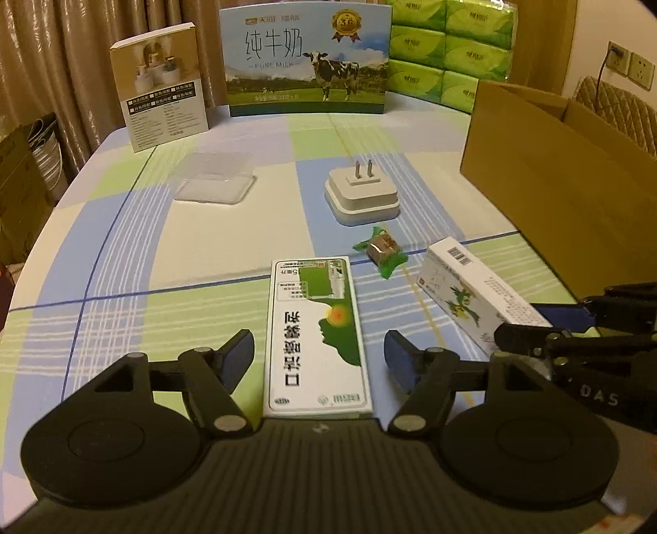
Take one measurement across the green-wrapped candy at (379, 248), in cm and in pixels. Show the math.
Actual span ≈ 3.2 cm
Edges: (369, 238), (396, 267)
Apparent span = √((396 − 369)² + (267 − 238)²) = 40 px
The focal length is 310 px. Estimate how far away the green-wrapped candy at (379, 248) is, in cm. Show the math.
Depth = focal length × actual span / apparent span = 310 × 3.2 / 40 = 24.8 cm
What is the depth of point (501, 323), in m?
0.17
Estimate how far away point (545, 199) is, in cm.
22.6
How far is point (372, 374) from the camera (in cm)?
18.0
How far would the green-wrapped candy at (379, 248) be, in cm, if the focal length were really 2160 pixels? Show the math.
Depth = focal length × actual span / apparent span = 2160 × 3.2 / 40 = 172.8 cm
